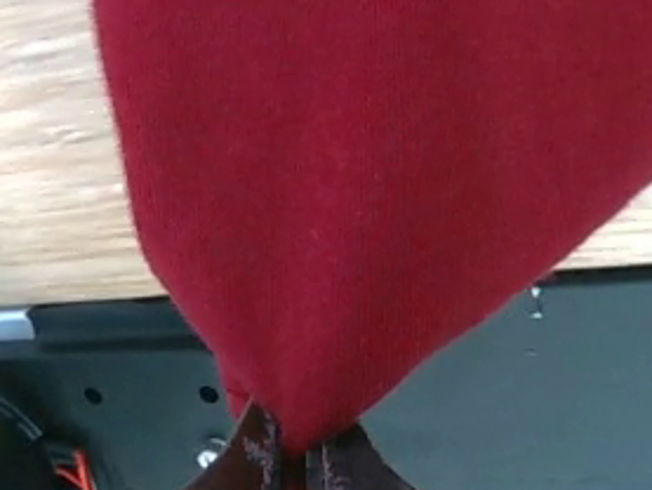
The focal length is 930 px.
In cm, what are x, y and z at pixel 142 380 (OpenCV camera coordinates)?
(-5.5, 4.1, 27.7)

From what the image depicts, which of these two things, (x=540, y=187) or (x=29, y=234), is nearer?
(x=540, y=187)

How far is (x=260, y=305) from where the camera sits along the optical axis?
0.15 metres

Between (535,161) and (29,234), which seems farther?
(29,234)

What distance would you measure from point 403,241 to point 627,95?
0.166 ft

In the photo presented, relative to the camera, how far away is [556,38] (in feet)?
0.51

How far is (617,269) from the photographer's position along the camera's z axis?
223 millimetres

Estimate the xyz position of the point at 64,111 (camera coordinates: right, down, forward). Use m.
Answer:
(-0.070, -0.035, 0.248)

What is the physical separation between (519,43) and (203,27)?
2.05 inches

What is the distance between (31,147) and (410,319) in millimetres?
145

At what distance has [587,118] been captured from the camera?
0.16 meters

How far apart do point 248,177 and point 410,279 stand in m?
0.03

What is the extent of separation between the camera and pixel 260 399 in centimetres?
13.7

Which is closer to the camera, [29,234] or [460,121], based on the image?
[460,121]

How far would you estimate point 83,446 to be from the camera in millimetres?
296

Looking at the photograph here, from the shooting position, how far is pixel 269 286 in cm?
15.4

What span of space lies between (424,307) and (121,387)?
0.15 m

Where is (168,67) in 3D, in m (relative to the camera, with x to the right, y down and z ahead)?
(-0.027, -0.030, 0.159)

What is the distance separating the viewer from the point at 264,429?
12.2 cm

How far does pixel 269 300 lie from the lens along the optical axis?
0.15 m

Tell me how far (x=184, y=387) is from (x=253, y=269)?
0.419 ft
